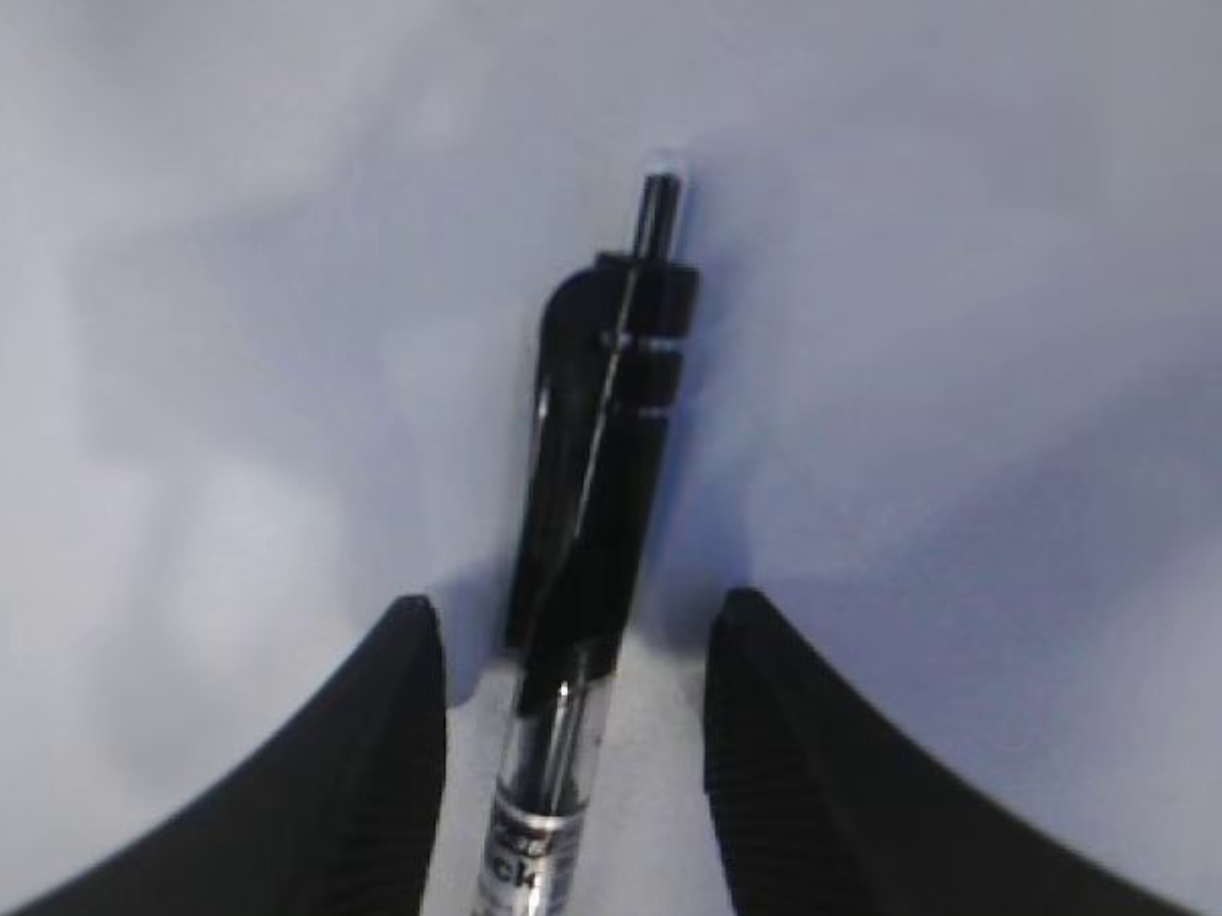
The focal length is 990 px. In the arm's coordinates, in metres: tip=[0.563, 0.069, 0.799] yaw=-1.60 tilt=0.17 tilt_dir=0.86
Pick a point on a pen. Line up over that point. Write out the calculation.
Pen: pixel (594, 493)
Where the gripper would land: (567, 621)
Error right in the image ≈ 0.003 m
Error up in the image ≈ 0.019 m
Image right, in the arm's axes = (cos(yaw), sin(yaw)) = (cos(-1.60), sin(-1.60)) = (-0.029, -1.000)
Image up, in the arm's axes = (-sin(yaw), cos(yaw)) = (1.000, -0.029)
Move = error right * image right + error up * image up = 0.003 * (-0.029, -1.000) + 0.019 * (1.000, -0.029) = (0.019, -0.004) m
New position = tip + move = (0.563, 0.069) + (0.019, -0.004) = (0.582, 0.065) m
Length of the move = sqrt(0.019^2 + (-0.004)^2) = 0.019 m
Lined up to begin with (within 0.02 m)? 0.019 < 0.02, so yes
